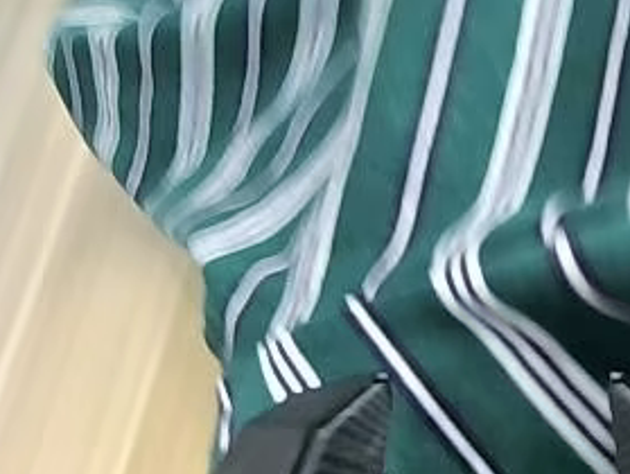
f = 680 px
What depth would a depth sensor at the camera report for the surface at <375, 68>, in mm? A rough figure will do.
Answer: It's roughly 157 mm from the lens.
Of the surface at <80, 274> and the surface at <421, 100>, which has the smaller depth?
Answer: The surface at <421, 100> is closer to the camera.
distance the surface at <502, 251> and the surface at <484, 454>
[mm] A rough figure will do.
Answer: Approximately 32 mm.
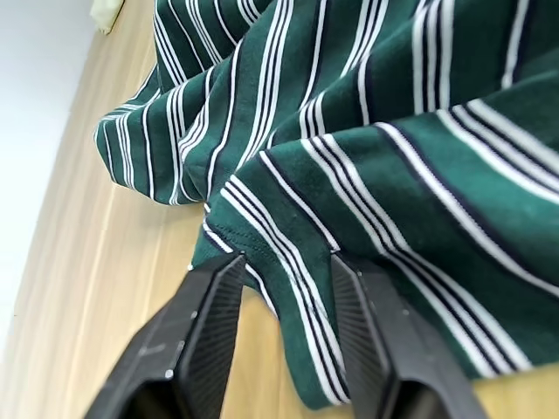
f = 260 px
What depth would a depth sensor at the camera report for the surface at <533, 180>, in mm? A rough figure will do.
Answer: It's roughly 63 mm from the lens.
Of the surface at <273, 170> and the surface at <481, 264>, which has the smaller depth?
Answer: The surface at <481, 264> is closer to the camera.
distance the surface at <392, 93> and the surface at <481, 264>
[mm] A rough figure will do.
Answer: Approximately 56 mm.
